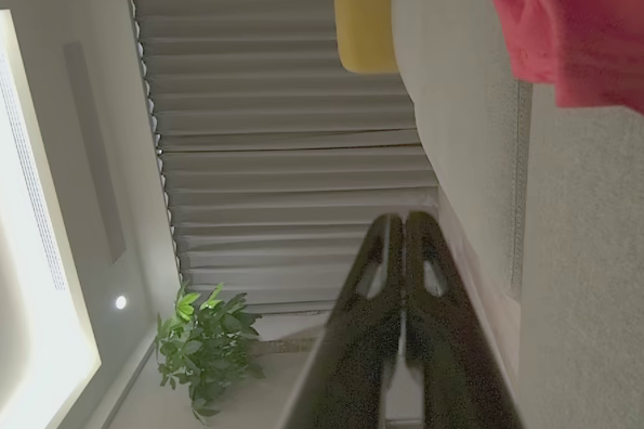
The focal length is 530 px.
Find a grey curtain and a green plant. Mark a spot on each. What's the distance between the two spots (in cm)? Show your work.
Grey curtain: at (291, 111), depth ≈ 364.8 cm
Green plant: at (210, 346), depth ≈ 327.9 cm
Offset across the image ≈ 155.8 cm
Depth offset = 364.8 − 327.9 = 36.9 cm
Total distance = √(offset across the image² + depth offset²) = √(155.8² + 36.9²) = 160.1 cm
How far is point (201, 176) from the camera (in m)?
3.787
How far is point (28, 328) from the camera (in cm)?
296.1
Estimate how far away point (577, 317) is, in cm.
28.5
